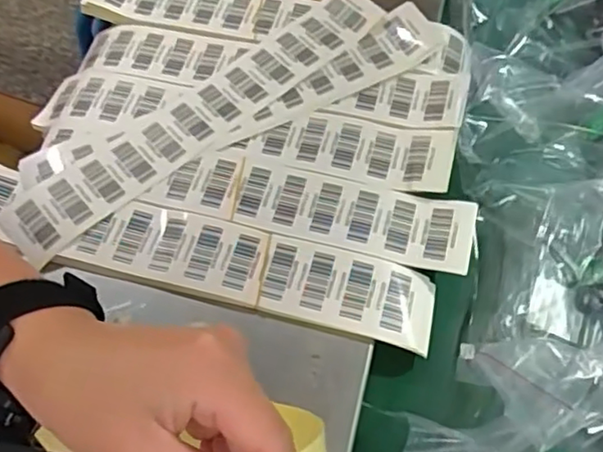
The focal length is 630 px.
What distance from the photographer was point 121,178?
1.439 ft

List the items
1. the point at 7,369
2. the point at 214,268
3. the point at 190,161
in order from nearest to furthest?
the point at 7,369
the point at 214,268
the point at 190,161

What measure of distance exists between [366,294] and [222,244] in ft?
0.32

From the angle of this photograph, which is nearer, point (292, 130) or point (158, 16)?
point (292, 130)

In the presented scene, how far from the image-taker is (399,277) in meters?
0.40

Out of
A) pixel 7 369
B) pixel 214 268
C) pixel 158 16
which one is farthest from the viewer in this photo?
pixel 158 16

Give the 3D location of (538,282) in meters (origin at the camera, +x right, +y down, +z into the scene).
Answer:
(0.160, 0.038, 0.421)

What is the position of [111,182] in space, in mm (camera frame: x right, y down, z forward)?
(-132, -30, 438)

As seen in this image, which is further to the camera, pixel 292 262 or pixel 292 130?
pixel 292 130

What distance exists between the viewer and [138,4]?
522mm

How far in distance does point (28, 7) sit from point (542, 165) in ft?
4.57

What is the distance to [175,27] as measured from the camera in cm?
51.0

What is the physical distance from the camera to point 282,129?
455mm

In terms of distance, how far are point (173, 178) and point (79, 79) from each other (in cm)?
13.1

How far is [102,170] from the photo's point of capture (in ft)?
1.45

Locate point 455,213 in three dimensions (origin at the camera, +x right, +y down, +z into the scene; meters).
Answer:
(0.100, -0.008, 0.408)

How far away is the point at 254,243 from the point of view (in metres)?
0.41

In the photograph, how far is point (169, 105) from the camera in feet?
1.54

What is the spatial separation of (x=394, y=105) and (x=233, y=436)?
294mm

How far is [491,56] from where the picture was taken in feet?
1.48

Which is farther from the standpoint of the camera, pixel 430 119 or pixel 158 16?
pixel 158 16

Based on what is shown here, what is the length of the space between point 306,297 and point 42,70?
1202 millimetres

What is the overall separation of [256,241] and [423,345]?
0.12m
